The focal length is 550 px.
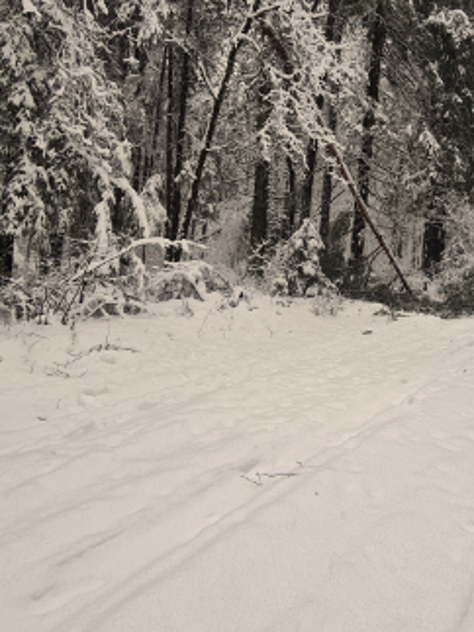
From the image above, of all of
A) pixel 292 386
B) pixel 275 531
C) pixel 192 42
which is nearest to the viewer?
pixel 275 531

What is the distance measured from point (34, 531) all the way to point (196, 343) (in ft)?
12.9

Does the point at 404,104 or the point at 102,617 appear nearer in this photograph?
the point at 102,617

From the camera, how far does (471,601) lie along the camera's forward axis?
2215 millimetres

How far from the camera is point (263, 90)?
10360 millimetres

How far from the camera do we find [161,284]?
27.4 ft

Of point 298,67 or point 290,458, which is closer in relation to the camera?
point 290,458

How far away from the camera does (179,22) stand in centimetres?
1194

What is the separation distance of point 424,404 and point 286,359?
1.92 meters

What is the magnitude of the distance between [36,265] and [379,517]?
19.8ft

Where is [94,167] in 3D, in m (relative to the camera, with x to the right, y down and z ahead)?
(-1.87, -2.03, 7.31)

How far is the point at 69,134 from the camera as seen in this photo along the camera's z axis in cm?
708

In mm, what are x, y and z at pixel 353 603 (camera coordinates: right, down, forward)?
(449, 1024, 2230)

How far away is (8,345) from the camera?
5766mm

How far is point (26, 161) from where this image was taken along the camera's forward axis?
22.7 ft

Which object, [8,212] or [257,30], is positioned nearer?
[8,212]

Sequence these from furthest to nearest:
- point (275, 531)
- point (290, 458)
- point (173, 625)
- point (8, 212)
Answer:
point (8, 212) > point (290, 458) > point (275, 531) > point (173, 625)

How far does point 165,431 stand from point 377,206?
36.9 feet

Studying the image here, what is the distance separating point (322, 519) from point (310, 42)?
7.79 meters

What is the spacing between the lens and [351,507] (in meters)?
2.90

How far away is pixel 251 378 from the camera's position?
209 inches

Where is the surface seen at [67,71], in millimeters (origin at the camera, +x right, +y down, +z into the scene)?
(-2137, -3130, 6753)

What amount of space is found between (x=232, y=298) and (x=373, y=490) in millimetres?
5492
